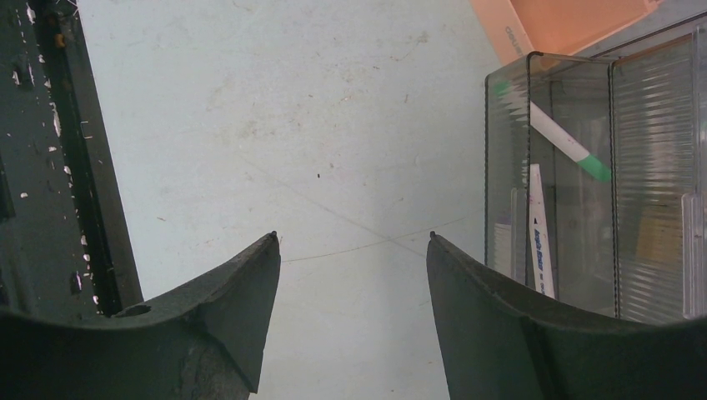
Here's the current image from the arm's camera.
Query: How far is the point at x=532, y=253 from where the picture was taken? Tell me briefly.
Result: Measured from the camera, the point at x=532, y=253 is 28.2 centimeters away.
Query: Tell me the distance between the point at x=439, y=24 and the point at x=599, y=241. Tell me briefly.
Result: The estimated distance from the point at x=599, y=241 to the point at x=439, y=24 is 22.5 centimeters.
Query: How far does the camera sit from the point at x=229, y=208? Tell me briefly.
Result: Seen from the camera, the point at x=229, y=208 lies at a depth of 29.2 centimeters.
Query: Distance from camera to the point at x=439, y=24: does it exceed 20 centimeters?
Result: Yes
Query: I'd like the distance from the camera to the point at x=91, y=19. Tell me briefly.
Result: From where the picture was taken, the point at x=91, y=19 is about 26.3 centimeters away.
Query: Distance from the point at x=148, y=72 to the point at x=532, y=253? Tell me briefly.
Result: The 3D distance between the point at x=532, y=253 and the point at x=148, y=72 comes to 32.9 centimeters.
